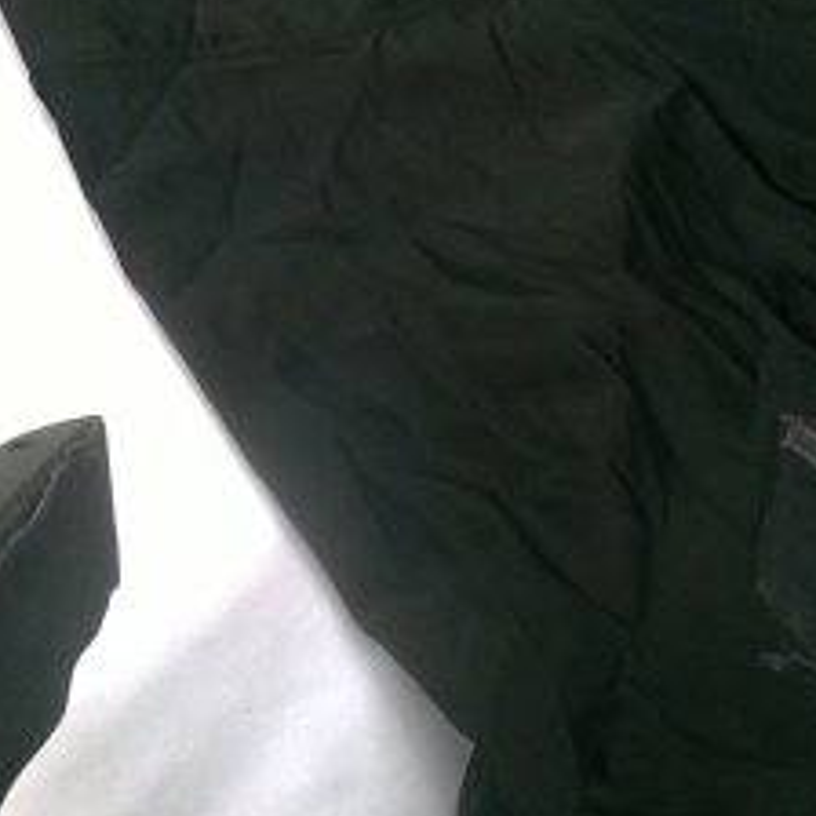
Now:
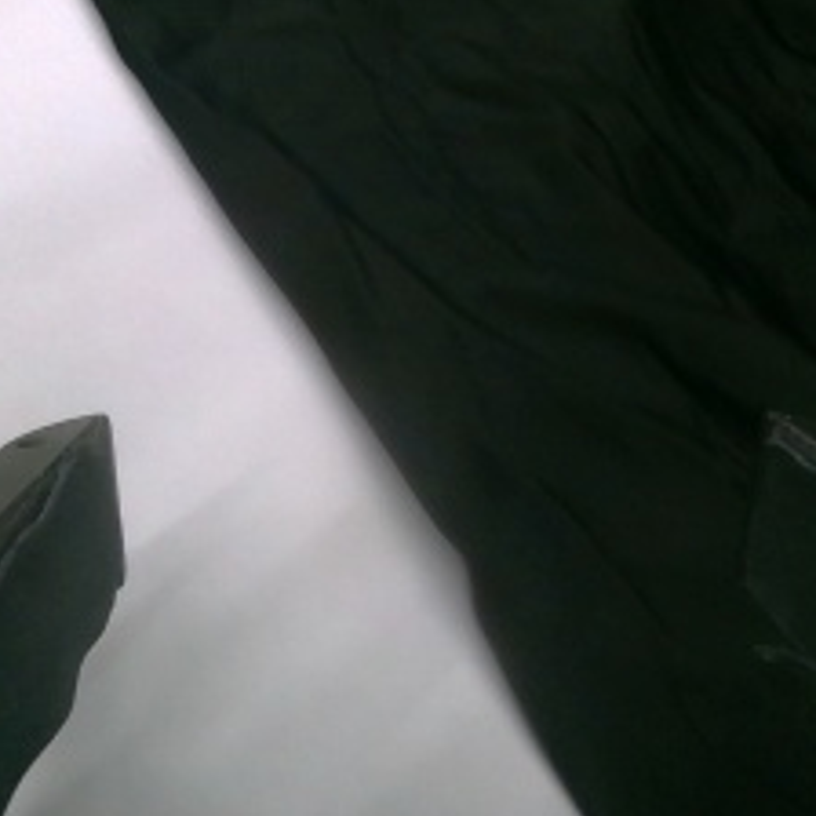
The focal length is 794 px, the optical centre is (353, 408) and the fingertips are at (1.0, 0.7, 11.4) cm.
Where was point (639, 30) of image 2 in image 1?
[631, 195]
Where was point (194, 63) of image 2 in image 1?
[203, 281]
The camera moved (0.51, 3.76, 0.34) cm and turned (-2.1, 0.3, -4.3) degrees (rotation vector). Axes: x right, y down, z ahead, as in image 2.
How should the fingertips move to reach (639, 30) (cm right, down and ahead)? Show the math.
Match in image 1: (631, 195)
Lens distortion: small
Corrected for the turn = (631, 195) rotated by (2.1, -0.3, 4.3) degrees = (646, 186)
Shift in y = 186 - 30 = 156 px
Pixels from centre = 186 - 408 = -222 px
Depth = (focal length × move down - pixels from centre × move ahead) / shift = (794 × 3.76 - (-222) × 0.34) / 156 = (2985.44 - (-75.48)) / 156 = 3060.92 / 156 = 19.6 cm
Right of the camera ≈ 7.2 cm
Down from the camera ≈ -9.5 cm
From the fingertips = (right, down, depth) - fingertips = (7.2, -9.5, 19.6) - (1.0, 0.7, 11.4) = (6.2, -10.2, 8.2) cm
Would the fingertips close on that exact spot? no
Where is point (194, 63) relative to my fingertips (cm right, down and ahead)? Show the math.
Match in image 1: (203, 281)
Lens distortion: small
Corrected for the turn = (203, 281) rotated by (2.1, -0.3, 4.3) degrees = (209, 240)
Shift in y = 240 - 63 = 177 px
Pixels from centre = 240 - 408 = -168 px
Depth = (focal length × move down - pixels from centre × move ahead) / shift = (794 × 3.76 - (-168) × 0.34) / 177 = (2985.44 - (-57.12)) / 177 = 3042.56 / 177 = 17.2 cm
Right of the camera = (x - centre x) × depth / focal length = (194 - 353) × 17.2 / 794 = -3.4 cm
Down from the camera = (y - centre y) × depth / focal length = (63 - 408) × 17.2 / 794 = -7.5 cm
From the fingertips = (right, down, depth) - fingertips = (-3.4, -7.5, 17.2) - (1.0, 0.7, 11.4) = (-4.4, -8.2, 5.8) cm
Would the fingertips close on that exact spot? no
